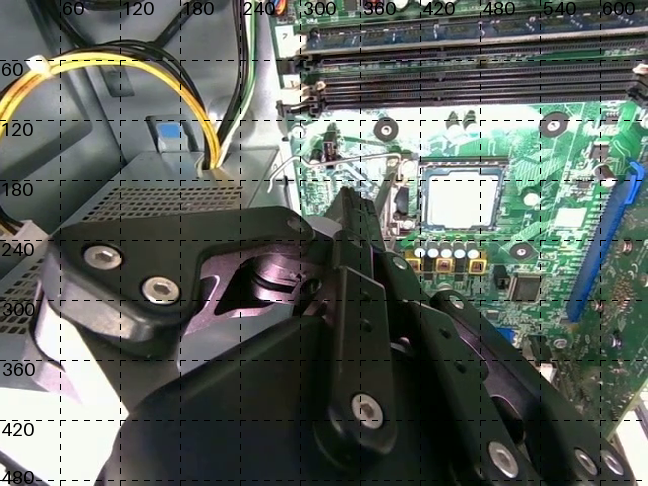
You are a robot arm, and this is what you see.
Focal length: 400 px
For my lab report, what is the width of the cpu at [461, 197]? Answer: Around 3.8 cm.
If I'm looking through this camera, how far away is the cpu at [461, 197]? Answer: Around 20.4 cm.
